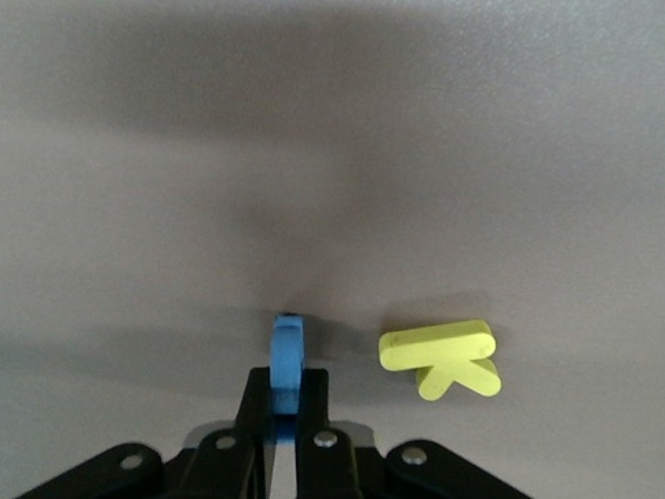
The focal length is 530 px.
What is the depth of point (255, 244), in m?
0.153
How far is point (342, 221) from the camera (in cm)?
14.9
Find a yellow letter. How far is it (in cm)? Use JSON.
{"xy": [438, 360], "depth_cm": 15.0}
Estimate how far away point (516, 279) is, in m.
0.152
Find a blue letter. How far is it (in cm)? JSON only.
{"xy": [288, 352], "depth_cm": 14.4}
